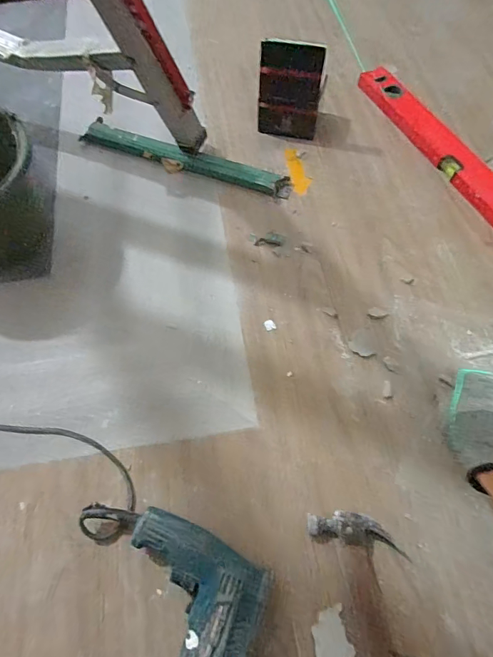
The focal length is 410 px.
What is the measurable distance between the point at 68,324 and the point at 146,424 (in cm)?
21.9

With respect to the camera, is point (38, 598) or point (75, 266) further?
point (75, 266)

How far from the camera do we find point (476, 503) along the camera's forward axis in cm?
52.2

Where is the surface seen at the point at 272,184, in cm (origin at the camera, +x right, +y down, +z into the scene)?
(4.6, -26.5, 74.3)

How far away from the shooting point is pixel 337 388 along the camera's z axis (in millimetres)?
589

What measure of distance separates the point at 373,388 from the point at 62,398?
456mm

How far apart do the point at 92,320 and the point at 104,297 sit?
0.042 metres

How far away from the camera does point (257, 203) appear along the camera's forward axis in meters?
0.734

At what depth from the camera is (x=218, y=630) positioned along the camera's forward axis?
1.406 ft

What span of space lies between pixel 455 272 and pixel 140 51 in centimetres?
58.7

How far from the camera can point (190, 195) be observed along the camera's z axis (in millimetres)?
746

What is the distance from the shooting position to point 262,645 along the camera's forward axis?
1.536 feet

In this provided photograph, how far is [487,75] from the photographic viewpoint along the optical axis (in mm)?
895

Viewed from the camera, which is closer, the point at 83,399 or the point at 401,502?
the point at 401,502

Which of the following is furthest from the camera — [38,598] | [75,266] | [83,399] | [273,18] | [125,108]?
[273,18]

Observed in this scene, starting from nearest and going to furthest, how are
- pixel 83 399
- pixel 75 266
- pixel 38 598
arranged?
pixel 38 598, pixel 83 399, pixel 75 266

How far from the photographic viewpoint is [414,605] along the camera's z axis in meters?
0.486

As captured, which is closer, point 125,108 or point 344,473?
point 344,473

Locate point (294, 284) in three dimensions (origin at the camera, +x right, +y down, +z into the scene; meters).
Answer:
(0.077, -0.072, 0.661)

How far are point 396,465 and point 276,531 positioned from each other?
181 millimetres

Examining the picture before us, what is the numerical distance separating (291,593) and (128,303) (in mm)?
465

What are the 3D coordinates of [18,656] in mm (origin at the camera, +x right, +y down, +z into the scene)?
(-263, 377, 473)

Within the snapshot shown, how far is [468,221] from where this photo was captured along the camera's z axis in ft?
2.316
